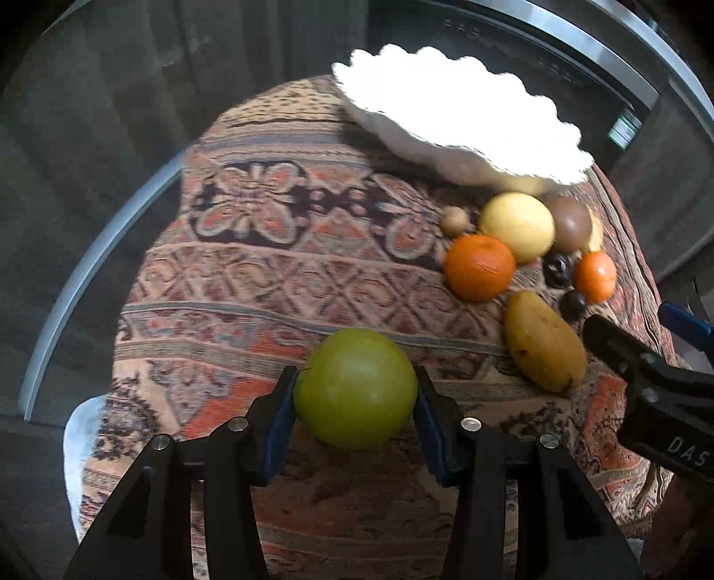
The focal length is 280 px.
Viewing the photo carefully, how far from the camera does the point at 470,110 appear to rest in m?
0.275

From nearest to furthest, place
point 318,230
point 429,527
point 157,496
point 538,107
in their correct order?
1. point 157,496
2. point 429,527
3. point 318,230
4. point 538,107

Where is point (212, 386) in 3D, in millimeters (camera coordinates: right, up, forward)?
(-86, -51, 147)

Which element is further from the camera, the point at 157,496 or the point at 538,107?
the point at 538,107

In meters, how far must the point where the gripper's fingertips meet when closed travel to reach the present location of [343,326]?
0.042

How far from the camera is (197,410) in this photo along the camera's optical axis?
140 millimetres

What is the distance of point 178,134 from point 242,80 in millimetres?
139

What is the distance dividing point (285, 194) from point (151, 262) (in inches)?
4.87

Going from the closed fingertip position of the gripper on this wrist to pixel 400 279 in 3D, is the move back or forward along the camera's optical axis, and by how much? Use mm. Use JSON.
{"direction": "forward", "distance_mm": 50}

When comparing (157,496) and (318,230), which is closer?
(157,496)

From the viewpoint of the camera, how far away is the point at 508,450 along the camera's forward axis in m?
0.064

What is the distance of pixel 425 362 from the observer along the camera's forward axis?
0.160 m

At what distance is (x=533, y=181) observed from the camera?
6.15 inches

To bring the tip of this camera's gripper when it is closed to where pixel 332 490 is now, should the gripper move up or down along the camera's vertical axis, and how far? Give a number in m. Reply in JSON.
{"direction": "down", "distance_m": 0.069}

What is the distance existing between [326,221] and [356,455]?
159 millimetres

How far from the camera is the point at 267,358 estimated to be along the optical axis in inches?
6.07

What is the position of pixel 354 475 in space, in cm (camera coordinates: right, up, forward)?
(0.1, -9.6, 13.1)

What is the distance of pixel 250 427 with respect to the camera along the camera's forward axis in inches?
2.89

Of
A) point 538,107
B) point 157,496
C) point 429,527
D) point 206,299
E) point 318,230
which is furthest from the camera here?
point 538,107

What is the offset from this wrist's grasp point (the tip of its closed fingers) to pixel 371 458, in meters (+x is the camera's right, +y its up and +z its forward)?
(0.011, -0.052, 0.004)

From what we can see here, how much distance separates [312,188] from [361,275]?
0.089 meters

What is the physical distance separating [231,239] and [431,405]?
0.174 m

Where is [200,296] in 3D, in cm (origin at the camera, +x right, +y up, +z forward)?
(-10.5, 0.4, 16.7)

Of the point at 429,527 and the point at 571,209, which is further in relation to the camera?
the point at 571,209

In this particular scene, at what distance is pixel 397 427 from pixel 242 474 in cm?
5.6

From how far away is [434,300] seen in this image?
175 millimetres

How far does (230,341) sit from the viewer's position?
0.517 feet
